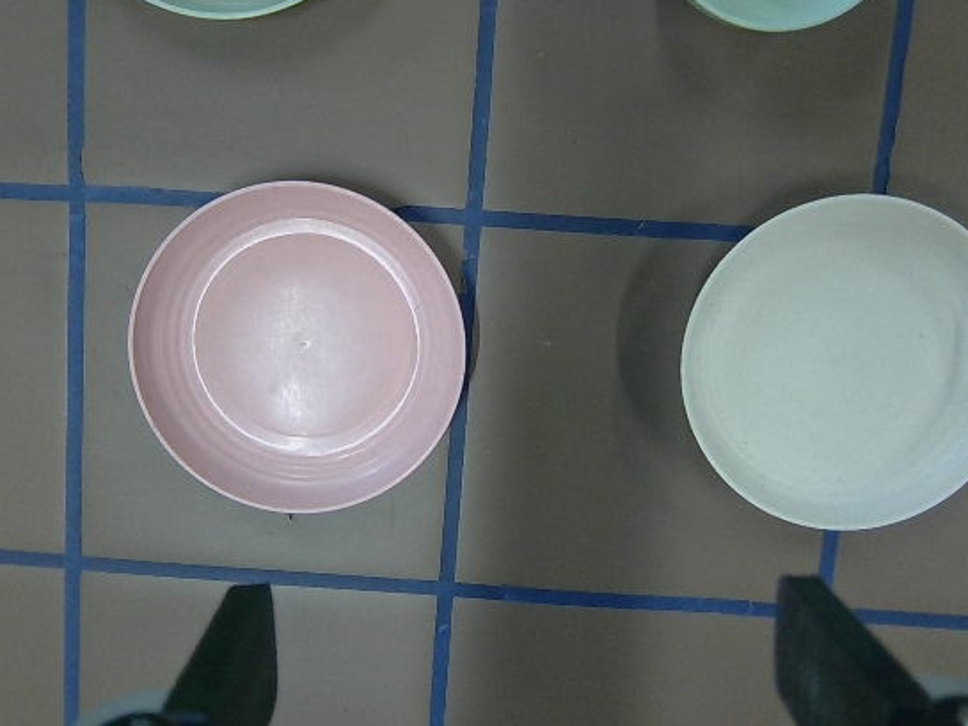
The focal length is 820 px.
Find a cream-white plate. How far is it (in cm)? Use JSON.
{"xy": [853, 363], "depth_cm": 50.5}
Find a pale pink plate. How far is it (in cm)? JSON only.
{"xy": [304, 347], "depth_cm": 51.4}
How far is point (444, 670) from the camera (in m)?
0.544
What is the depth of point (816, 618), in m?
0.131
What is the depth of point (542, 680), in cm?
54.3
